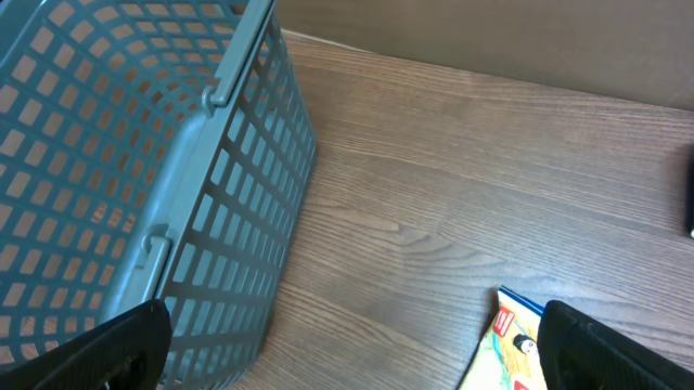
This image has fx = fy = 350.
> Which of these is closer to the viewer: the spot at <341, 116> or the spot at <615, 37>?
The spot at <615, 37> sits closer.
> Which of these is closer to the viewer: the spot at <617, 52> or the spot at <277, 74>?
The spot at <277, 74> sits closer.
> Estimate how far the spot at <615, 114> lies from the spot at <367, 143> in the physical scene. Round it.
Roughly 13 inches.
> What depth would a depth sensor at the camera report for the spot at <615, 114>? Round it.
18 inches, roughly.
> What's the depth of the spot at <434, 163> in this frame? Round it.
19 inches from the camera.
> Distance from camera to the spot at <367, 143>: does it exceed 10 inches?
Yes.
> Estimate the real-world distance between the spot at <615, 37> and the spot at <277, 74>. Round it.
~15 inches
